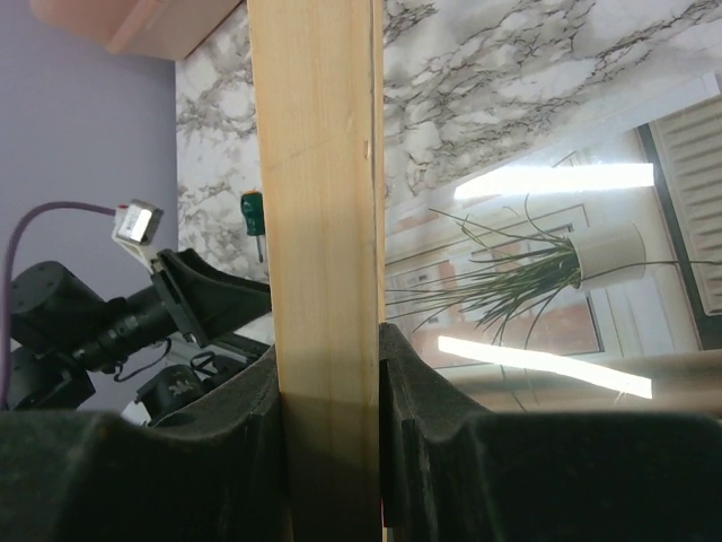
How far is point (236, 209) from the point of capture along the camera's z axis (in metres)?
0.670

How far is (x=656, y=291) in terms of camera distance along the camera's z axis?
304mm

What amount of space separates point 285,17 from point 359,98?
17 mm

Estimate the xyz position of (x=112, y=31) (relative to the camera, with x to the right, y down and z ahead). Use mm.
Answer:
(-361, -347, 627)

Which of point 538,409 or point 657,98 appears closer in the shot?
point 657,98

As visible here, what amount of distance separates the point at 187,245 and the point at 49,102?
30.6 centimetres

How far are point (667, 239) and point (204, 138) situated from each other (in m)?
0.660

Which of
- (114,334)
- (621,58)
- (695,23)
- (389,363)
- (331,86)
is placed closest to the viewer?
(331,86)

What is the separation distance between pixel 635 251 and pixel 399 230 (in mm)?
213

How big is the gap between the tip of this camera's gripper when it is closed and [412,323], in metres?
0.307

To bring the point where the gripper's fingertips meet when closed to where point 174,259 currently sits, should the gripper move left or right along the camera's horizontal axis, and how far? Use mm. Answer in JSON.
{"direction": "left", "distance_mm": 173}

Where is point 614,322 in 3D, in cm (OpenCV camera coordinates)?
(18.4, 3.6, 32.3)

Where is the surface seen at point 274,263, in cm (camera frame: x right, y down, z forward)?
(-1.6, -0.2, 7.9)

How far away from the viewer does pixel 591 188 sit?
329mm

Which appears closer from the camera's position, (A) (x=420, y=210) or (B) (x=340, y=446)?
(B) (x=340, y=446)

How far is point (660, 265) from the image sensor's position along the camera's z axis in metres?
0.302

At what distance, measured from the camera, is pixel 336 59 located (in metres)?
0.070

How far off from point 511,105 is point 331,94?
34.6cm

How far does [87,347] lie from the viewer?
1.398 feet

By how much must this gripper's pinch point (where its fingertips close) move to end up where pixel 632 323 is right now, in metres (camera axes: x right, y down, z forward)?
(0.199, 0.016, 0.166)

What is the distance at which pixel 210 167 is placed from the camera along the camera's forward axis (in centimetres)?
71.5

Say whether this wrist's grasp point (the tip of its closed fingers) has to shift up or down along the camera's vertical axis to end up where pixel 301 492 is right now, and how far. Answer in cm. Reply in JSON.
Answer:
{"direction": "down", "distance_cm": 2.5}

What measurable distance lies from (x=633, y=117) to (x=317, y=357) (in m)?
0.328

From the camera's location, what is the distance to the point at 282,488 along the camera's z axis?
0.088 metres

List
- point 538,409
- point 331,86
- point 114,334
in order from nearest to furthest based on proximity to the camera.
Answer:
point 331,86, point 538,409, point 114,334

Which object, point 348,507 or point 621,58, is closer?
point 348,507

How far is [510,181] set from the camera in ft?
1.222
